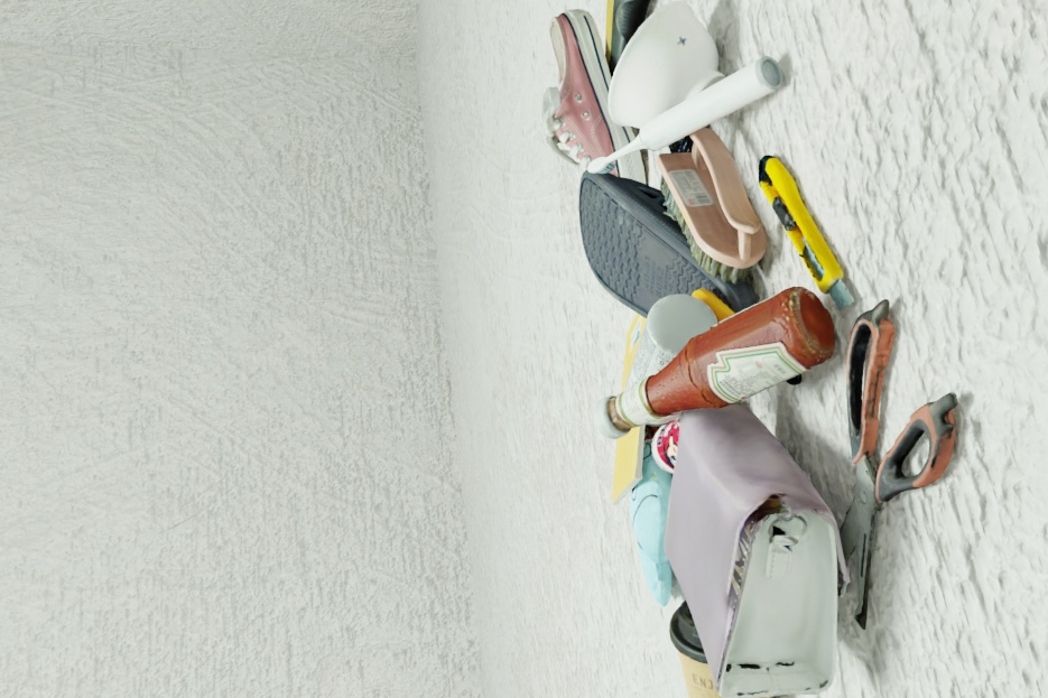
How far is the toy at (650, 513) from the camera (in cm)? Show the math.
Edge pixels: (649, 441), (656, 600)
Real size across the line of sight: about 16.7 cm
Size in pixels = sqrt((656 - 649)^2 + (600 - 441)^2) = 159 px
Focal length: about 1030 px
Distance = focal length * real size / size in pixels = 1030 * 16.7 / 159 = 108.2 cm
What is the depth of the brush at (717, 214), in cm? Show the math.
Edge pixels: (680, 141), (744, 275)
Real size across the line of sight: about 12.2 cm
Size in pixels = sqrt((744 - 680)^2 + (275 - 141)^2) = 148 px
Distance = focal length * real size / size in pixels = 1030 * 12.2 / 148 = 84.9 cm
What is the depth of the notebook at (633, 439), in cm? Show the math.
Edge pixels: (642, 317), (625, 494)
Real size across the line of sight: about 19.2 cm
Size in pixels = sqrt((642 - 625)^2 + (494 - 317)^2) = 178 px
Distance = focal length * real size / size in pixels = 1030 * 19.2 / 178 = 111.1 cm
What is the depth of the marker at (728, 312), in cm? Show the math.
Edge pixels: (700, 287), (797, 385)
Real size across the line of sight: about 10.9 cm
Size in pixels = sqrt((797 - 700)^2 + (385 - 287)^2) = 138 px
Distance = focal length * real size / size in pixels = 1030 * 10.9 / 138 = 81.4 cm
